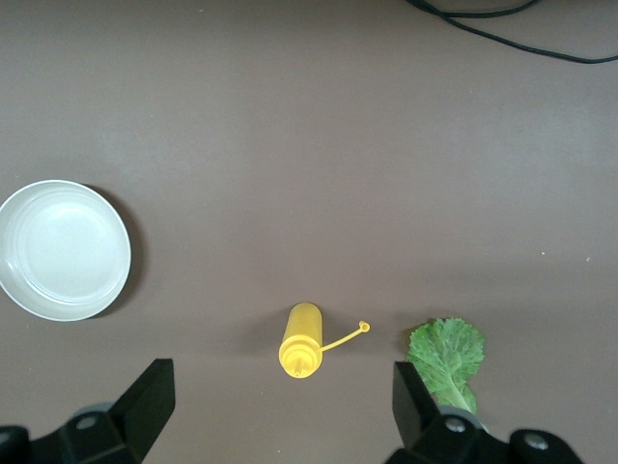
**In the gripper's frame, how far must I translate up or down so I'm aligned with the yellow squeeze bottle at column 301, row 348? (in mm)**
Down: 88 millimetres.

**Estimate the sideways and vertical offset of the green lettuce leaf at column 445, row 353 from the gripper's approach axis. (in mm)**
Right: 203 millimetres, down: 150 millimetres.

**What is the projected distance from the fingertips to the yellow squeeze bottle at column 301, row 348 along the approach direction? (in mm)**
~223 millimetres.

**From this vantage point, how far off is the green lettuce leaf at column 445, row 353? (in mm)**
~524 millimetres.

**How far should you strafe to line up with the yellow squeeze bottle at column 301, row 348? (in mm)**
Right: 3 millimetres.

